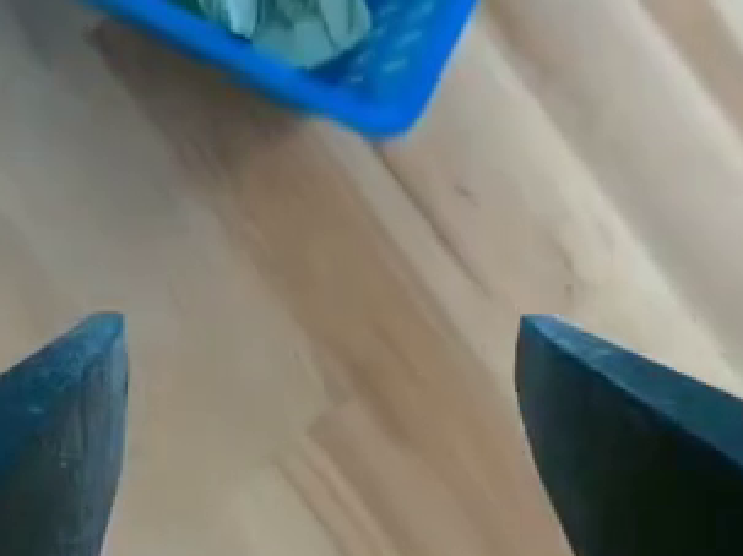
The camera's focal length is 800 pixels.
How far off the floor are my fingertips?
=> roughly 3.9 inches
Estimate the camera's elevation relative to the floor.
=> roughly 8.2 inches
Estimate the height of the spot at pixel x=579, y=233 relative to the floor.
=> roughly 0.0 inches
